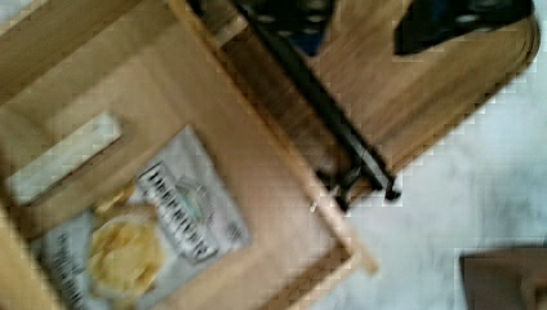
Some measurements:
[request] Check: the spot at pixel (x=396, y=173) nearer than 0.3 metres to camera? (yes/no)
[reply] no
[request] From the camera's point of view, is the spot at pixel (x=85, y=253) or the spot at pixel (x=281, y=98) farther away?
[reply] spot at pixel (x=281, y=98)
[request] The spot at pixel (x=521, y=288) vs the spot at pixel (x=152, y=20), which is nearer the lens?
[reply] spot at pixel (x=521, y=288)
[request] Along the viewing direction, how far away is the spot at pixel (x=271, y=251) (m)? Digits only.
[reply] 0.399
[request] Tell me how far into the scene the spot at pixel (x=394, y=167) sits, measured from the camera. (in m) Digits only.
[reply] 0.419
